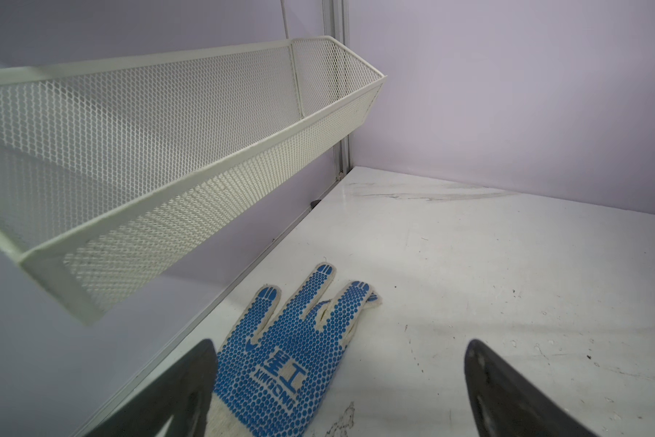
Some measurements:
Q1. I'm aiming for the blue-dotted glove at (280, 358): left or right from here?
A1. Left.

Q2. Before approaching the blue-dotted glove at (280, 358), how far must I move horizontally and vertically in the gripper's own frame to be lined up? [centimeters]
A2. Left: 5.6 centimeters; down: 12.5 centimeters.

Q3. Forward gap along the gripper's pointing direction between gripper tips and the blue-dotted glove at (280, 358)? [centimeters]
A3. 8.7 centimeters.

